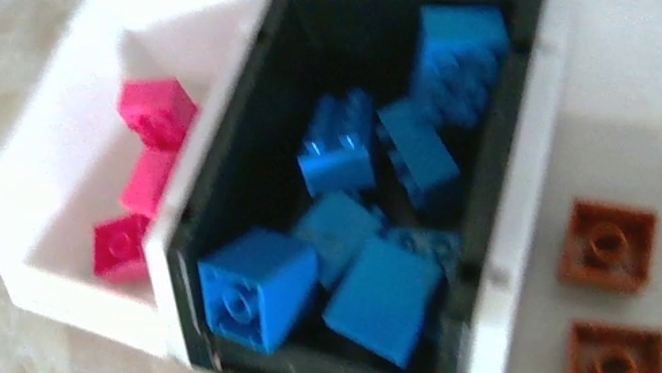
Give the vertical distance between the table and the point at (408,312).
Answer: Its height is 58 mm.
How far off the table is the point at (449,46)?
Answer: It's 76 mm up.
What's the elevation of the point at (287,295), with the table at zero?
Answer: Its height is 55 mm.
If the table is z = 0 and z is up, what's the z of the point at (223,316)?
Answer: It's 49 mm up.
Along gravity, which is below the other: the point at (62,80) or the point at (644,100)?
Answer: The point at (644,100) is lower.
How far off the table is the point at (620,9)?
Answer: It's 73 mm up.
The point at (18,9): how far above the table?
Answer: It's 0 mm up.
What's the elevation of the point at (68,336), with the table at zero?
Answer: Its height is 0 mm.
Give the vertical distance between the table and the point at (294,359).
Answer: It's 43 mm up.
